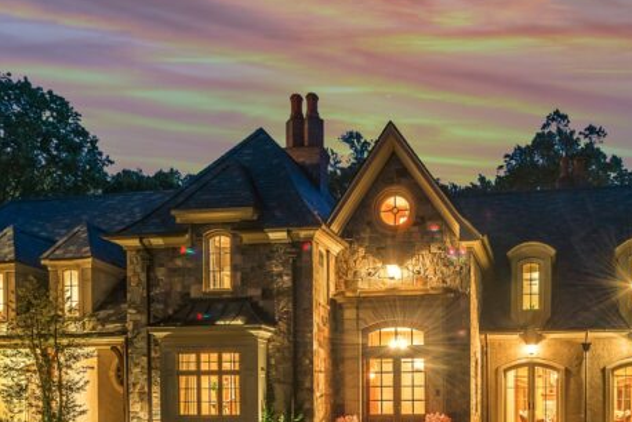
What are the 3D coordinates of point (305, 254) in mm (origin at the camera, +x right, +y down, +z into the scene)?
(-196, 1213, 20861)

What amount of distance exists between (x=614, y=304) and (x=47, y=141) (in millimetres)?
35533

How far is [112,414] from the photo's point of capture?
79.3 feet

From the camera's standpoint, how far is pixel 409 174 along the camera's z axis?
2181 cm

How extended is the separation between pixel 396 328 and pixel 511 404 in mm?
4473

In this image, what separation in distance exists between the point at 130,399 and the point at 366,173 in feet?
30.9

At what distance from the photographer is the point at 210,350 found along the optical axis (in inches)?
821

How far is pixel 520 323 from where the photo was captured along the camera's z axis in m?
22.2

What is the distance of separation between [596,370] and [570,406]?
1.32m

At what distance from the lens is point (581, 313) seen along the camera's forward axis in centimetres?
2158

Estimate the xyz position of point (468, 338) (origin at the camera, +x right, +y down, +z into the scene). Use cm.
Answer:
(430, 357, 2049)

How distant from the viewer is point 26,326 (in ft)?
65.4

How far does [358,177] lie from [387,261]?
2602mm

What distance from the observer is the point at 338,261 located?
22.5 meters

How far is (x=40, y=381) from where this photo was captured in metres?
20.4

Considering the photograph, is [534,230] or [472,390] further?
[534,230]

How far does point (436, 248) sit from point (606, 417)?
6.97m

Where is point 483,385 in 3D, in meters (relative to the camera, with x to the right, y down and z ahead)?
(5.15, 5.33, 22.28)

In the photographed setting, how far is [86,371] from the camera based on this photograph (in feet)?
79.0
